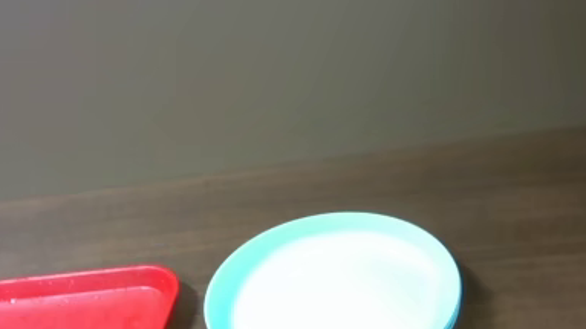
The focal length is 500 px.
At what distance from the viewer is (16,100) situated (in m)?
0.615

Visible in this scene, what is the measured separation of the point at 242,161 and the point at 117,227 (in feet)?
0.556

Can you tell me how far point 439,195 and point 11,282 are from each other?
0.410 metres

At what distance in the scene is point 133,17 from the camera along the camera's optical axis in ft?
1.849

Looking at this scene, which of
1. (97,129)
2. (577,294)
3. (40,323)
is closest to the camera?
(577,294)

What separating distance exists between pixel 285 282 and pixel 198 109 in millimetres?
287

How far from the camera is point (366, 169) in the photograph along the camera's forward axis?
57.1 cm

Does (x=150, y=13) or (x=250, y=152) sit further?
(x=250, y=152)

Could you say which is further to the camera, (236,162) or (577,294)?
(236,162)

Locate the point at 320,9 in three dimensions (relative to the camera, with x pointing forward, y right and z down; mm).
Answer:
(548, 31, -170)

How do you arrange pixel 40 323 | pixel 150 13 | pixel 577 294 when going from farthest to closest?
1. pixel 150 13
2. pixel 40 323
3. pixel 577 294

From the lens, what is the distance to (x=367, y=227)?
0.423 meters

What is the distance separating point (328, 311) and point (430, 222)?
14.7 cm

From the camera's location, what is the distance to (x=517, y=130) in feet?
1.947

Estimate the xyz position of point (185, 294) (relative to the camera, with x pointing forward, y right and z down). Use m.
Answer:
(0.418, -0.089, 0.109)

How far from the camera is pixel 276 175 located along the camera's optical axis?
1.966ft

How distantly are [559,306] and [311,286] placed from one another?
6.99 inches

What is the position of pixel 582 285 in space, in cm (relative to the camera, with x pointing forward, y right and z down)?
(34.3, 20.8, 8.7)

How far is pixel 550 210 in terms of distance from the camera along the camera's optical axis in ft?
1.425

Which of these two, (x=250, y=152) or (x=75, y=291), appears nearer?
(x=75, y=291)

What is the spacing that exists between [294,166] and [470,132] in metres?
0.219

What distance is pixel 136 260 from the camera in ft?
1.571

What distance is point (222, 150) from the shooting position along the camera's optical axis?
2.060 feet
